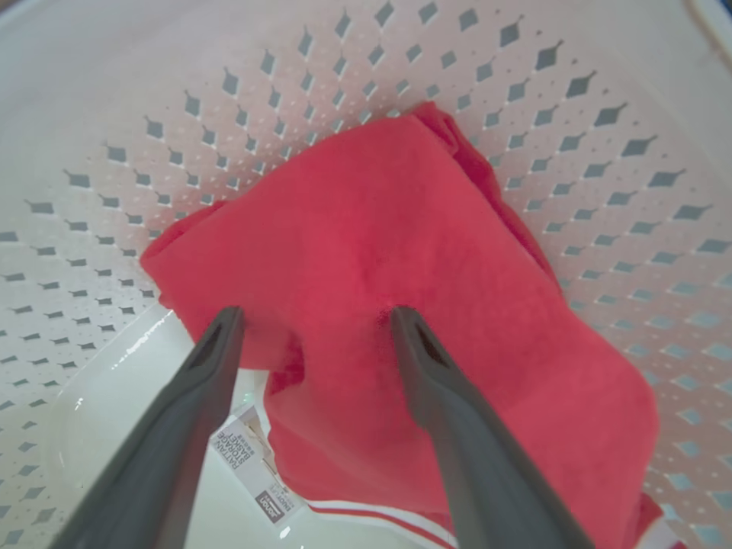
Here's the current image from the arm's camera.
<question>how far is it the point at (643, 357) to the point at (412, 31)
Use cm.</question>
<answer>Estimated: 15.6 cm.</answer>
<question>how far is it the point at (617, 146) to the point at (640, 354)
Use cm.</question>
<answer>Estimated: 8.8 cm.</answer>
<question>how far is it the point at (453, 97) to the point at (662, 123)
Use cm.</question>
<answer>Estimated: 7.0 cm.</answer>
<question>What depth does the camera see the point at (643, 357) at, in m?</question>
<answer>Approximately 0.159 m.</answer>
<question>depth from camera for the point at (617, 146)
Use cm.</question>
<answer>About 12.6 cm.</answer>
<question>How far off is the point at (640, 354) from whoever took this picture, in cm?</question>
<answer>Looks like 16.0 cm.</answer>
